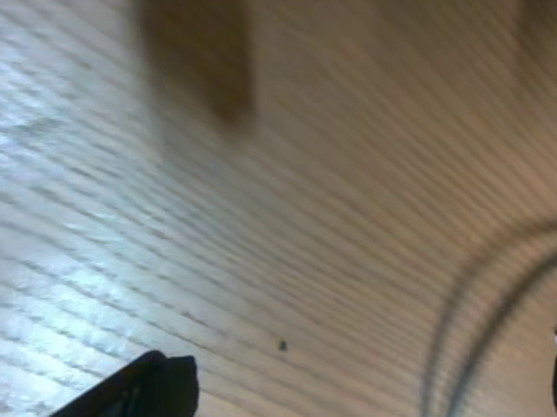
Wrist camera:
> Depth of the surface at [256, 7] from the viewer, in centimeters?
12.2 cm
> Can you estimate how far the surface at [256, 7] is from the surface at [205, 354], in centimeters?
10.3 cm
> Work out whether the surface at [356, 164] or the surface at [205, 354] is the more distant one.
the surface at [205, 354]
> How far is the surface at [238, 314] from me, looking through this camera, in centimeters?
16.1 cm
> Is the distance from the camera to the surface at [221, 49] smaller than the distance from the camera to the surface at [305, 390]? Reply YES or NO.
YES
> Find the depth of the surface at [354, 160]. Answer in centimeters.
14.3 cm
